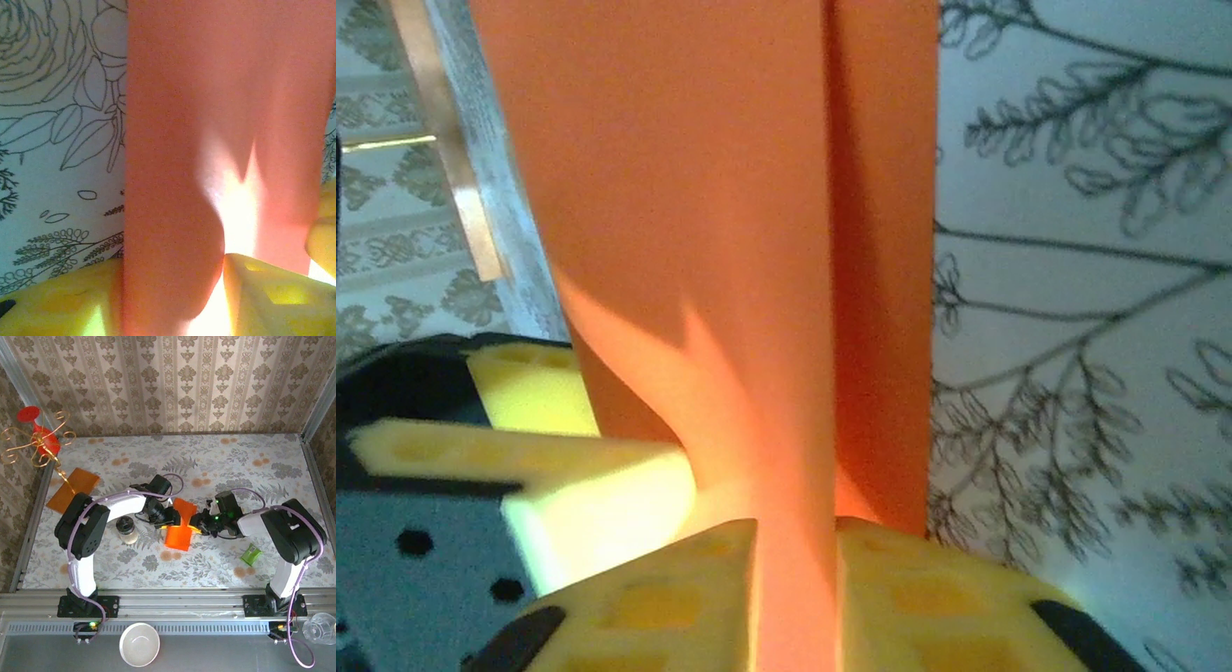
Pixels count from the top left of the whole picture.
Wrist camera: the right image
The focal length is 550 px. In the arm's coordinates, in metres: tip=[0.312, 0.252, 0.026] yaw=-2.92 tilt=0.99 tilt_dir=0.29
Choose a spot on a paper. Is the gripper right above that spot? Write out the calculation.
Paper: at (714, 210)
Spot straight below the gripper: (819, 530)
Error right in the image ~ -0.026 m
Error up in the image ~ 0.051 m
Image right, in the arm's axes = (cos(yaw), sin(yaw)) = (cos(-2.92), sin(-2.92)) = (-0.976, -0.220)
Image up, in the arm's axes = (-sin(yaw), cos(yaw)) = (0.220, -0.976)
Move = error right * image right + error up * image up = -0.026 * (-0.976, -0.220) + 0.051 * (0.220, -0.976) = (0.037, -0.044) m
Target = tip + move = (0.312, 0.252) + (0.037, -0.044) = (0.349, 0.208) m
Length of the move = sqrt(0.037**2 + (-0.044)**2) = 0.057 m
Lined up (within 0.02 m)? 0.057 >= 0.02, so no
